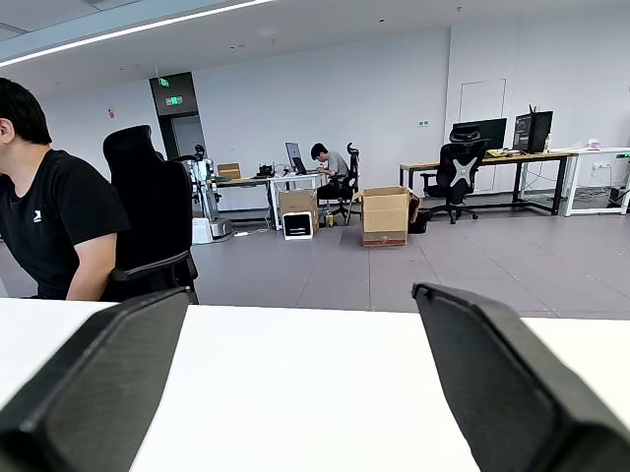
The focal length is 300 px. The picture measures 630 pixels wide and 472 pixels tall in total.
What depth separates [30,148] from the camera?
32.72 inches

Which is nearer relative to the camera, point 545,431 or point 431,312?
point 545,431

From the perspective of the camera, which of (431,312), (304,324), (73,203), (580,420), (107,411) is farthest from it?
(73,203)

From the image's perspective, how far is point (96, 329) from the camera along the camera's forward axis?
6.6 cm

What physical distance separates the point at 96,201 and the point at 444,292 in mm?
1034

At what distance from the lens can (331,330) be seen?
0.361m

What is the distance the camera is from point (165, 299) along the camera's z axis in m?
0.085

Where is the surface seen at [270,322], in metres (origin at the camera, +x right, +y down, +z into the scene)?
(-0.056, 0.087, 0.394)

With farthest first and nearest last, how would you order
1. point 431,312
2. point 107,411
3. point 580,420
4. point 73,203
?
1. point 73,203
2. point 431,312
3. point 107,411
4. point 580,420

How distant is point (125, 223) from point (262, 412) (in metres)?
0.872

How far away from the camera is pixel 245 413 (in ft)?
0.862

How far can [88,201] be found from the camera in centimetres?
84.9

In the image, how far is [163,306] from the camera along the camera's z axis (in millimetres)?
83

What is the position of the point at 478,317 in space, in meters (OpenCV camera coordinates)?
(0.037, 0.014, 0.067)

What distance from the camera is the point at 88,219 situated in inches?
33.23

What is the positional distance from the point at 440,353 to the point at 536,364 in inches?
1.27

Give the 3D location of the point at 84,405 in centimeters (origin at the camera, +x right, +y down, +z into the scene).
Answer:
(-4.7, 3.1, 6.1)

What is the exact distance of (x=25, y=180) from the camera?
0.837 m

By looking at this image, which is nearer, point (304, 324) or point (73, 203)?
point (304, 324)

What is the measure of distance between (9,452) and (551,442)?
93mm

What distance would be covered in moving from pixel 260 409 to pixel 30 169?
3.337 ft

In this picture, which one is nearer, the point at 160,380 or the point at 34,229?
the point at 160,380
